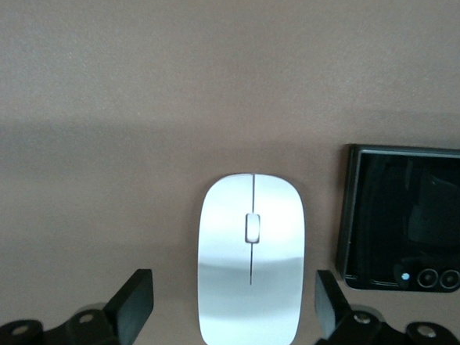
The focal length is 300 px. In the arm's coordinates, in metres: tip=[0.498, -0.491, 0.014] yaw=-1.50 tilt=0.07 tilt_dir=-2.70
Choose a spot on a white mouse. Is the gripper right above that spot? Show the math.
White mouse: pixel (251, 273)
Spot straight below the gripper: (233, 290)
Gap right in the image ≈ 0.010 m
Gap up in the image ≈ 0.011 m
Image right, in the arm's axes = (cos(yaw), sin(yaw)) = (cos(-1.50), sin(-1.50)) = (0.071, -0.997)
Image up, in the arm's axes = (-sin(yaw), cos(yaw)) = (0.997, 0.071)
Move = gap right × image right + gap up × image up = 0.010 × (0.071, -0.997) + 0.011 × (0.997, 0.071) = (0.012, -0.009) m
Target = tip + move = (0.498, -0.491) + (0.012, -0.009) = (0.510, -0.500) m
Distance to move = √(0.012² + (-0.009)²) = 0.015 m
Lined up (within 0.02 m)? 0.015 < 0.02, so yes
